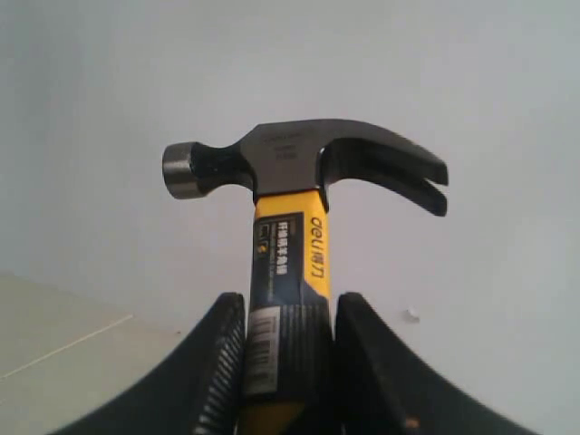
Point to the hammer, then give the depth in cm.
(293,226), 11 cm
